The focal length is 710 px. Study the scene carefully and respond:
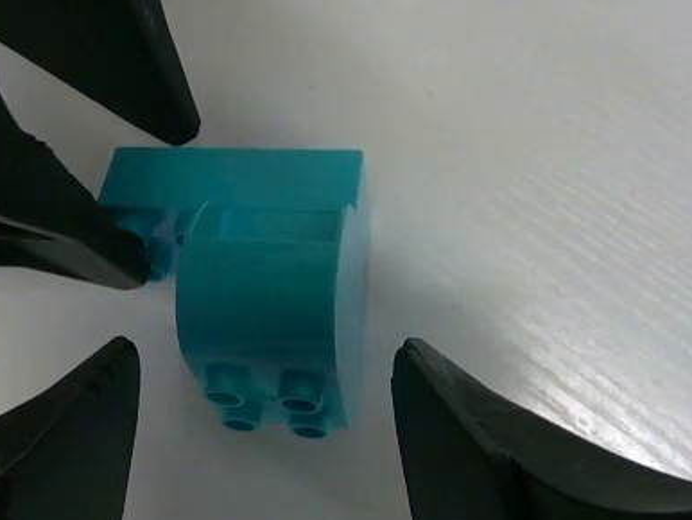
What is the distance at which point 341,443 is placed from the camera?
0.605 ft

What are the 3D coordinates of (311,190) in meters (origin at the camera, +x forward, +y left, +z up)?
(0.148, 0.008, 0.014)

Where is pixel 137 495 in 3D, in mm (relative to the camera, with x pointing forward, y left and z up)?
(188, 57, -64)

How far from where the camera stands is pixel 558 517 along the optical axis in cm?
6.7

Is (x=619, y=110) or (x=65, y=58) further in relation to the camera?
(x=619, y=110)

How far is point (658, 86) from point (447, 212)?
0.062 meters

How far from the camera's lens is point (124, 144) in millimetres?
203

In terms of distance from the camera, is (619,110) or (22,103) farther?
(22,103)

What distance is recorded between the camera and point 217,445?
0.615 feet

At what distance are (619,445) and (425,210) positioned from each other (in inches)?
2.92

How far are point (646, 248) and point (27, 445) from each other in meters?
0.152

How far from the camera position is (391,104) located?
0.638 ft

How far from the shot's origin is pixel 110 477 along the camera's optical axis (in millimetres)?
118

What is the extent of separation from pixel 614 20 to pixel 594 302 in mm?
74

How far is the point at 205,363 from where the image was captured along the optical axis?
0.136 meters

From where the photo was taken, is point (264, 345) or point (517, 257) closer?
point (264, 345)

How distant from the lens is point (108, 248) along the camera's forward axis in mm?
146

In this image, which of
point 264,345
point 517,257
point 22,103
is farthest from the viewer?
point 22,103

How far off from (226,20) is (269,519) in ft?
0.460

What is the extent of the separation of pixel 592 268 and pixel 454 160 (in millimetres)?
44

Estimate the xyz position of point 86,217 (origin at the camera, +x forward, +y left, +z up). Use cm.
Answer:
(13.6, 5.2, 0.8)

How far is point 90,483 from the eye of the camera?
106 millimetres

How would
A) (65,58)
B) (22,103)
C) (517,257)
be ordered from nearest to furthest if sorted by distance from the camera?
(65,58), (517,257), (22,103)
